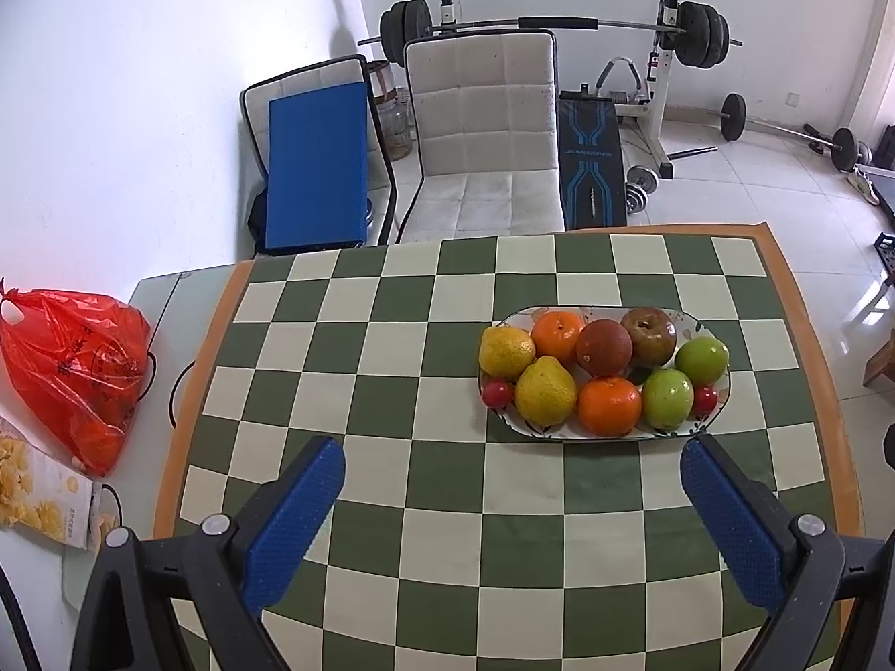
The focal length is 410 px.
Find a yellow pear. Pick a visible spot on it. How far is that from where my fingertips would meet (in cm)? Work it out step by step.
Where the fingertips would meet: at (508, 424), depth ≈ 13.1 cm
Yellow pear: at (544, 393), depth ≈ 36.4 cm
Ahead = object depth - fingertip depth = 36.4 - 13.1 = 23.3 cm
Right of the fingertips ≈ 3.2 cm
Down from the fingertips ≈ 3.4 cm
Distance = sqrt(ahead^2 + right^2 + down^2) = sqrt(23.3^2 + 3.2^2 + 3.4^2) = 23.8 cm
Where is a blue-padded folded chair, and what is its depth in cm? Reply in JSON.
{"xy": [316, 171], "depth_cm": 92.3}
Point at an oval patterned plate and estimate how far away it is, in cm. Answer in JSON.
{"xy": [691, 325], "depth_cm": 44.1}
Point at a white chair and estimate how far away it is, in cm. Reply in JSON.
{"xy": [487, 130], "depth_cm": 104.1}
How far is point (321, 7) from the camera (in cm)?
118.9
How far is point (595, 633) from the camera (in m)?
0.289
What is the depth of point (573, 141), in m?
1.621
